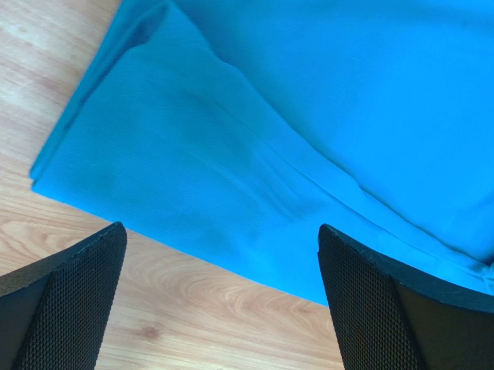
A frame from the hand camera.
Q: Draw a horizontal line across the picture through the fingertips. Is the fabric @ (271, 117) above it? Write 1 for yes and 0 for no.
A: 1
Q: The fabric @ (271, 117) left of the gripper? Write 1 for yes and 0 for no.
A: 0
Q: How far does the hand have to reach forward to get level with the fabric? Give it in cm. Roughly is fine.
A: 7
